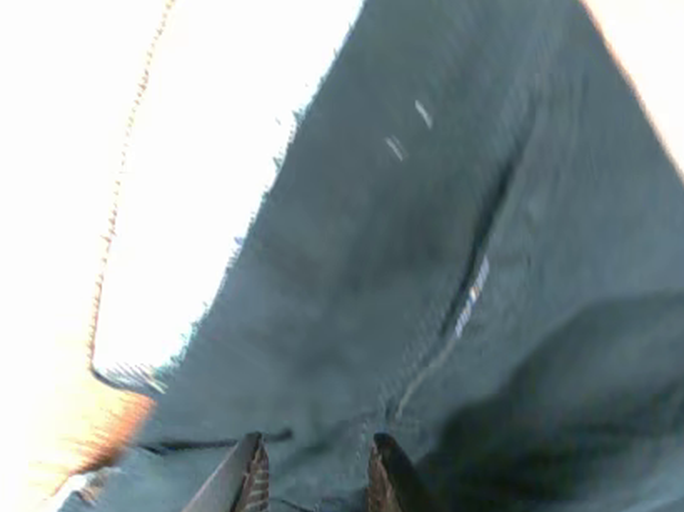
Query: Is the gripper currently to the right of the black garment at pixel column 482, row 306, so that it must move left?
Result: nope
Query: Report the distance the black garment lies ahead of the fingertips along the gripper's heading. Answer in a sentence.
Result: Moving straight along its axis, the tool tip reaches the level of the black garment after 96 mm.
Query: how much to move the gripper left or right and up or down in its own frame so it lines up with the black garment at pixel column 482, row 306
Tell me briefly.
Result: Go 57 mm right and 24 mm down.
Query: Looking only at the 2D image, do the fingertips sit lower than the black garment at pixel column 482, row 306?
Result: Yep.
